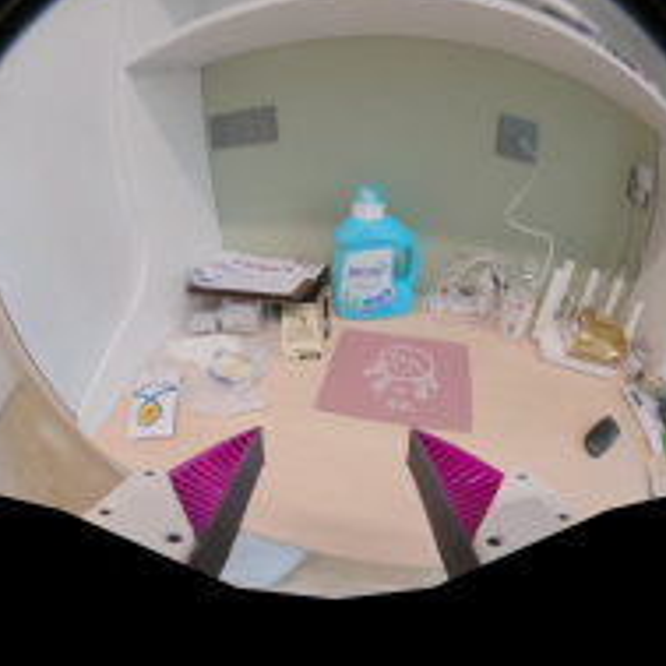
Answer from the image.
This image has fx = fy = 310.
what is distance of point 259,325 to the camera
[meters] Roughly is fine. 0.61
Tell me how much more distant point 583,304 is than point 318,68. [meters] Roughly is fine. 0.09
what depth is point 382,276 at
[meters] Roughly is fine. 0.59
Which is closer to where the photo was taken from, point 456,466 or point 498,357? point 456,466
